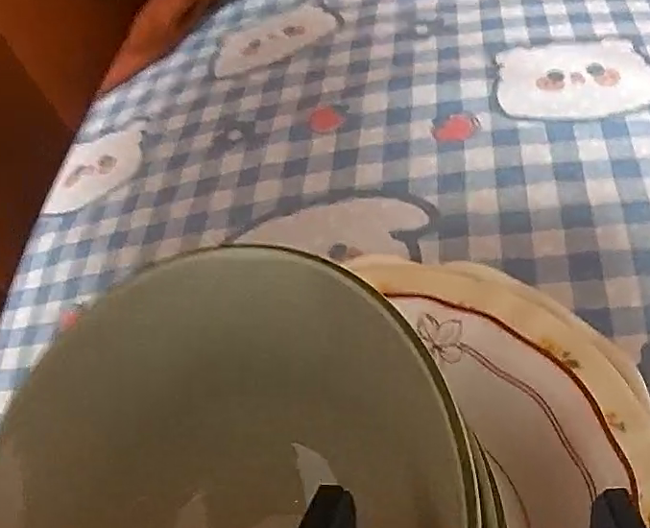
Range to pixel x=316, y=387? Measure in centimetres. 13.1
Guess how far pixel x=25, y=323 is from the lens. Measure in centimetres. 35.2
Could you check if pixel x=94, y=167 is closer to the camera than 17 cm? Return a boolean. False
